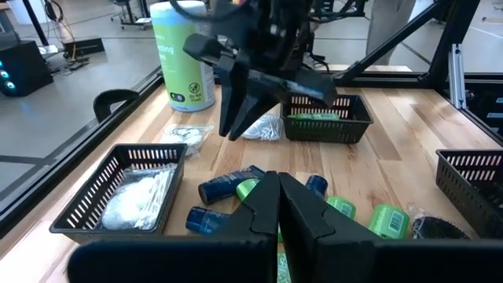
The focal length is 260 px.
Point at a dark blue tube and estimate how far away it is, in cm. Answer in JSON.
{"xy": [217, 189], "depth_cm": 35.0}
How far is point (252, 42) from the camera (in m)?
0.24
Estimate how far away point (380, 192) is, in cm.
36.5
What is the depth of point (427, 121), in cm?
52.3
